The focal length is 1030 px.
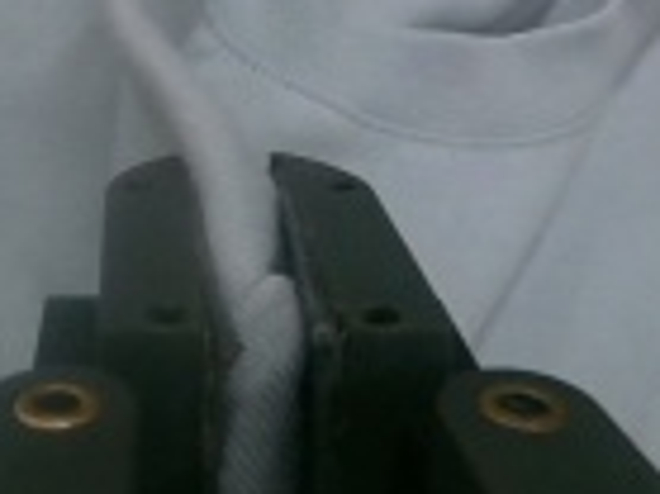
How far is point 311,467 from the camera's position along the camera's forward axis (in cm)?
8.2

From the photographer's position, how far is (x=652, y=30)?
0.23m

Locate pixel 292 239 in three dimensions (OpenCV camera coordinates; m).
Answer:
(-0.004, -0.001, 0.097)

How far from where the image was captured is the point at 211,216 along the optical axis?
10.2 centimetres

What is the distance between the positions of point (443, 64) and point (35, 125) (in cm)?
7.9

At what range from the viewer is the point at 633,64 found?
22.5 centimetres

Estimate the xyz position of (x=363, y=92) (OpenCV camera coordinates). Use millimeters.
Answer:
(5, -28, 189)

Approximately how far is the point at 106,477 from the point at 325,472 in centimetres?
2.1

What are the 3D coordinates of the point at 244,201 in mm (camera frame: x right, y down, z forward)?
(-9, -5, 105)

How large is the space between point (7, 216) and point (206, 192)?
5.8cm

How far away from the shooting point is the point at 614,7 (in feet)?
0.72

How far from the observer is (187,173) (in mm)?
115

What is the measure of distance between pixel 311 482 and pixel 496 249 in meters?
0.11

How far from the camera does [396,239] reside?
0.312 ft

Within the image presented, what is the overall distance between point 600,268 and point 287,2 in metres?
0.07

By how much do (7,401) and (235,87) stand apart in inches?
4.44

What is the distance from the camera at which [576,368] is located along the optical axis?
18.2cm

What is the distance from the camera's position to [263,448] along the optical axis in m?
0.09
